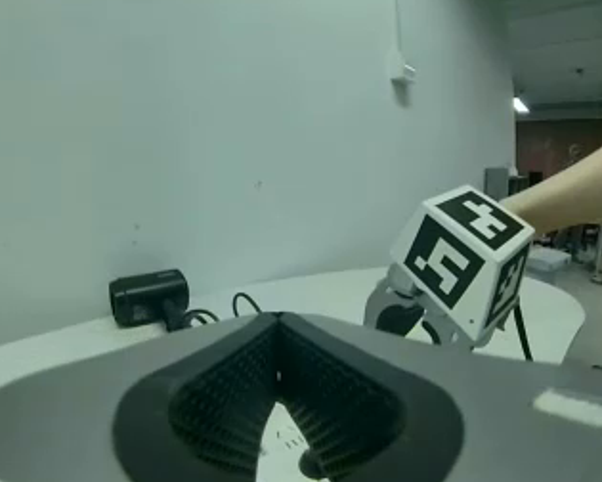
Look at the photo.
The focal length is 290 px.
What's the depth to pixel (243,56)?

47.8 centimeters

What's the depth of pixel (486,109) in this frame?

143.7 centimeters

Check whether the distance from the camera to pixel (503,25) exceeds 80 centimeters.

yes

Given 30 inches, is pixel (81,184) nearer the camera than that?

yes

